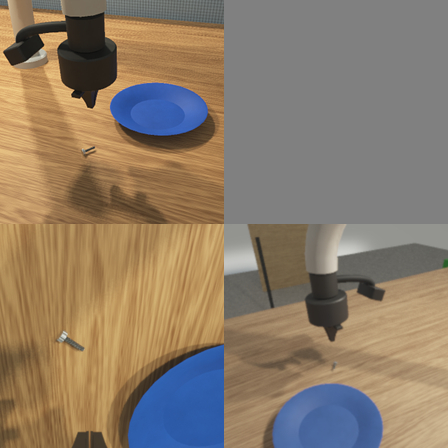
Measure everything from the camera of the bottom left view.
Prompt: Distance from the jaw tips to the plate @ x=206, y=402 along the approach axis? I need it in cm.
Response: 8

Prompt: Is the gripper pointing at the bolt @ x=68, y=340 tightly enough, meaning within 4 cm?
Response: Yes.

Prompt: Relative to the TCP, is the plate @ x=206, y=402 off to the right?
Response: Yes.

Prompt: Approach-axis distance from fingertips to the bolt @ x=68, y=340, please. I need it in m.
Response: 0.08

